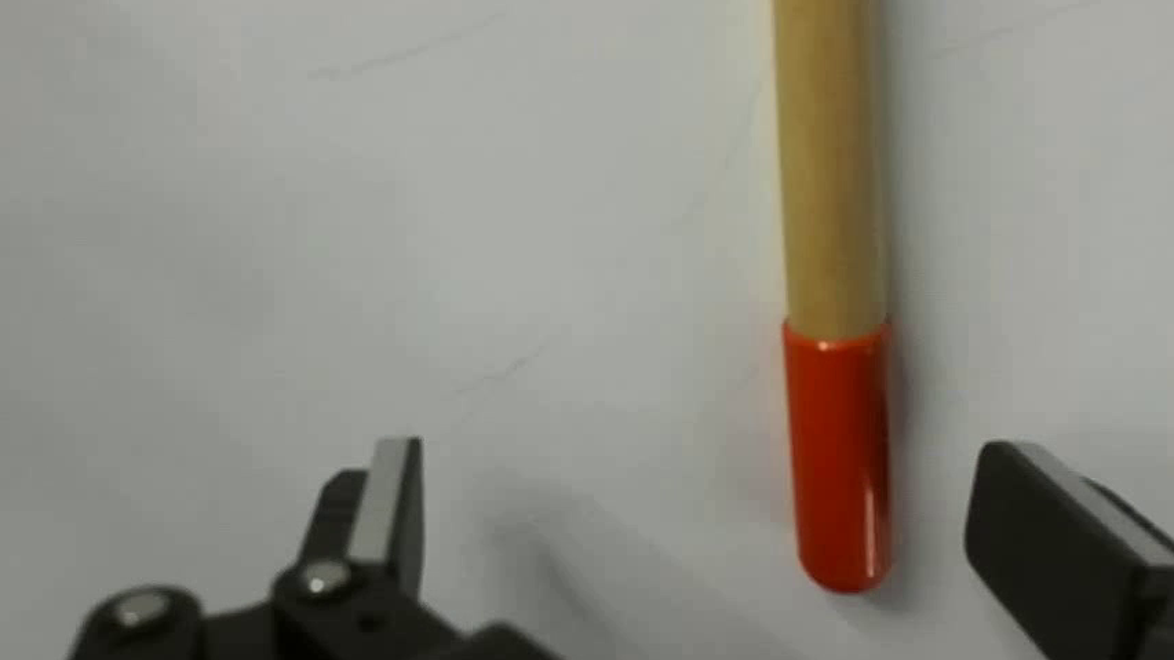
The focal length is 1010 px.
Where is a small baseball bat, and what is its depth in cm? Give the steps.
Position in the image: (832, 226)
Opposite edges: (780, 228), (883, 224)
Apparent size = √((883 − 780)² + (228 − 224)²) = 103 px
Real size ≈ 1.4 cm
Depth = focal length × real size / apparent size = 1010 × 1.4 / 103 = 13.7 cm
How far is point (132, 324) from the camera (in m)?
0.173
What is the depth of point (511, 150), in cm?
15.1
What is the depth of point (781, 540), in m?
0.178
